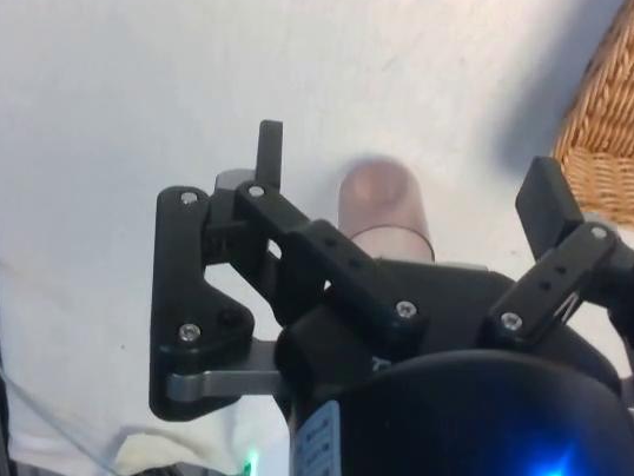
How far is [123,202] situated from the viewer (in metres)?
0.600

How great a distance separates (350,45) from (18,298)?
0.396 meters

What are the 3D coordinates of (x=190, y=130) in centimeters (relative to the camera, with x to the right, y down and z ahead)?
(-9.8, -8.3, 55.5)

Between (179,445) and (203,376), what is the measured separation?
706mm

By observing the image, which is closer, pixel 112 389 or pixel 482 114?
pixel 482 114

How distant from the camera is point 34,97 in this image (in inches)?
21.27

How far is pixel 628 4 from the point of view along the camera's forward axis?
476mm

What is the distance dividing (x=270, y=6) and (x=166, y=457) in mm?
541

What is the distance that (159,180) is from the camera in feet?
1.923

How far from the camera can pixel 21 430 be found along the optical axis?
802mm

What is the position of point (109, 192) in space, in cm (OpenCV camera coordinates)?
(-17.3, -3.8, 59.4)

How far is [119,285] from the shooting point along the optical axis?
659 mm

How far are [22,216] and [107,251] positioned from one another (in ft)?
0.248

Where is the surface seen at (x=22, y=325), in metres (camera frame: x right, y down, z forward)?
(-0.288, 0.086, 0.697)

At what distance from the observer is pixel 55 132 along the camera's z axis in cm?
55.9

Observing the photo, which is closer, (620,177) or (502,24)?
(502,24)

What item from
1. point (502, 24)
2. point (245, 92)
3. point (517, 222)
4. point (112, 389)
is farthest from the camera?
point (112, 389)

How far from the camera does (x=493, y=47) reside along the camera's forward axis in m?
0.512

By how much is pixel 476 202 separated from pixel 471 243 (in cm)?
4.3

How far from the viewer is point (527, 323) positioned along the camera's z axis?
0.135 m

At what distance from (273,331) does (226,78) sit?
263mm

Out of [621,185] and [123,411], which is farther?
[123,411]

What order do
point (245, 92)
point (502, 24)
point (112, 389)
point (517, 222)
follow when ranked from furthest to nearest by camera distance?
1. point (112, 389)
2. point (517, 222)
3. point (245, 92)
4. point (502, 24)
